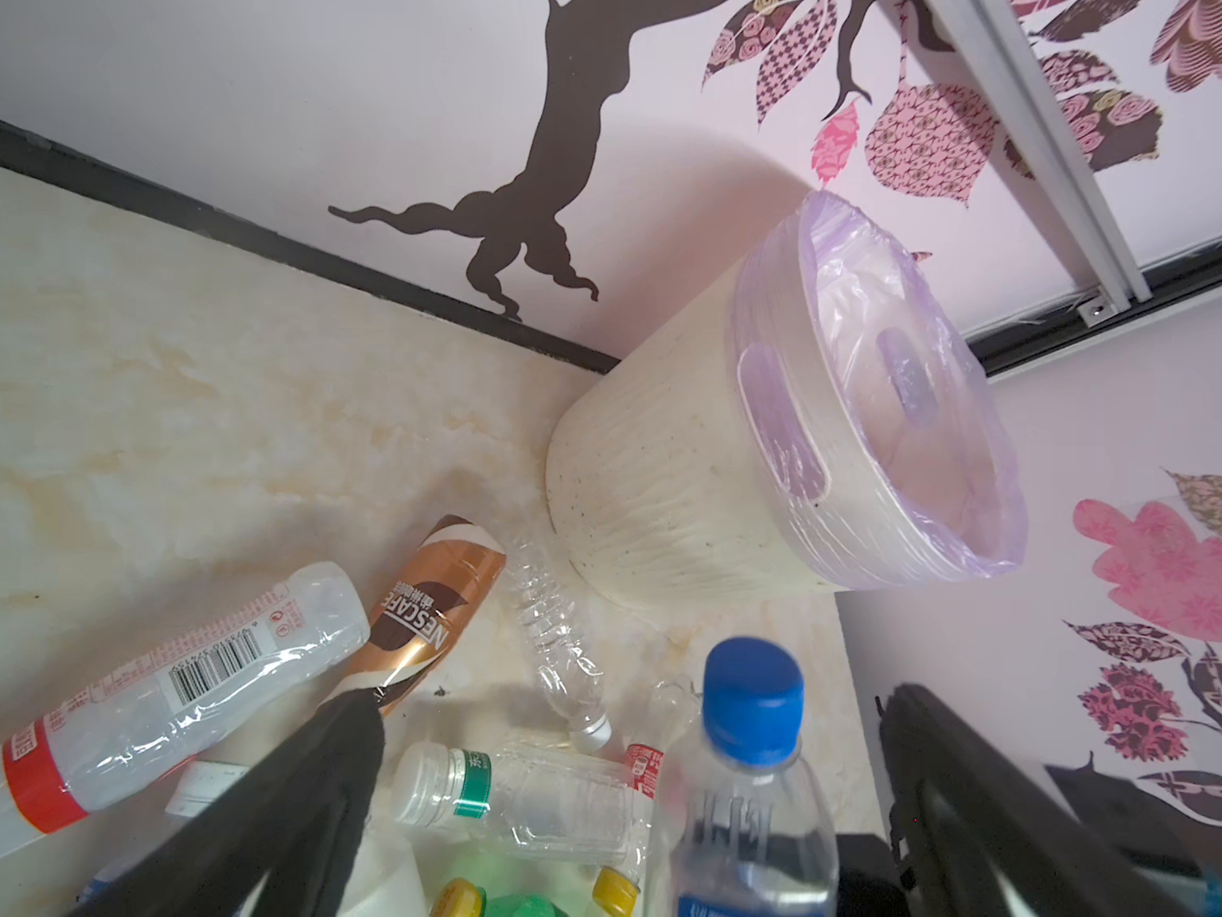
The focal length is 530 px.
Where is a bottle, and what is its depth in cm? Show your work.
Pixel: (744, 839)
Edges: (659, 777), (814, 777)
Apparent size = 814 − 659 = 155 px
Real size ≈ 4.8 cm
Depth = focal length × real size / apparent size = 530 × 4.8 / 155 = 16.4 cm
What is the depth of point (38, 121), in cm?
34.6
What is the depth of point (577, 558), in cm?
48.1
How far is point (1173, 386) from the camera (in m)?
0.588
